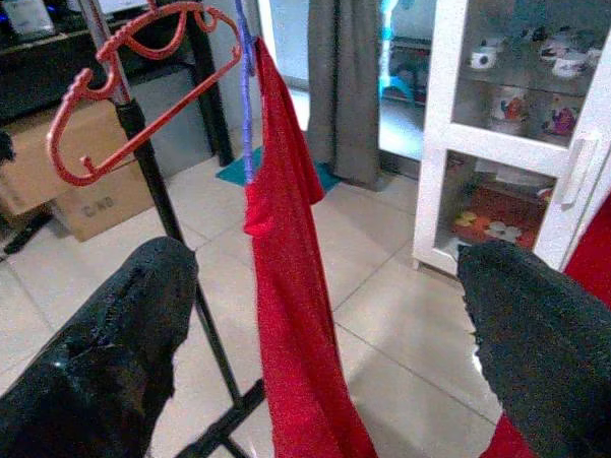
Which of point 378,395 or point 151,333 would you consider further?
point 378,395

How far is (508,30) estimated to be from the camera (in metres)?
0.883

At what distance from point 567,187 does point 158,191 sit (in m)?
0.743

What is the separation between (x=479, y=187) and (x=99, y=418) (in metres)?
1.065

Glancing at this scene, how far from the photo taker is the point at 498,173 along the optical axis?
0.937 meters

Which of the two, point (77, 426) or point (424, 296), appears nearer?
point (77, 426)

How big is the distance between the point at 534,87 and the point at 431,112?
20.3cm

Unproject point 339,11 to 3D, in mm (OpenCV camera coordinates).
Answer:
(99, -645, 1209)

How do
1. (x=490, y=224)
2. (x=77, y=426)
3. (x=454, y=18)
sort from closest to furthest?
(x=77, y=426)
(x=454, y=18)
(x=490, y=224)

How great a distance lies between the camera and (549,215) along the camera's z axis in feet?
2.810

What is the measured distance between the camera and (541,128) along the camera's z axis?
86.1cm

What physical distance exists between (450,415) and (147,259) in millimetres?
954

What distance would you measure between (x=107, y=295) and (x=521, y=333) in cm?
7.6

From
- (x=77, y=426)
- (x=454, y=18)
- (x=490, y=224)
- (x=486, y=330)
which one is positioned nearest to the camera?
(x=77, y=426)

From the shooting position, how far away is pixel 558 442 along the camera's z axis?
0.229 ft

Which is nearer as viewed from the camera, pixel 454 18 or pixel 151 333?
pixel 151 333

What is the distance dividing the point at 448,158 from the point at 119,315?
995 mm

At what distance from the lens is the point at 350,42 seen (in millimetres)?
1221

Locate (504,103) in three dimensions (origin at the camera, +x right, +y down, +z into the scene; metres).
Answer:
(0.419, -0.265, 0.860)

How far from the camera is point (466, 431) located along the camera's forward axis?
33.63 inches

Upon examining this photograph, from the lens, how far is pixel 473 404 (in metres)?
0.894

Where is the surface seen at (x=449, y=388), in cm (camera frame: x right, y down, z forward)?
(32.6, 36.0, 92.7)

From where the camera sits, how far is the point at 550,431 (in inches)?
2.80
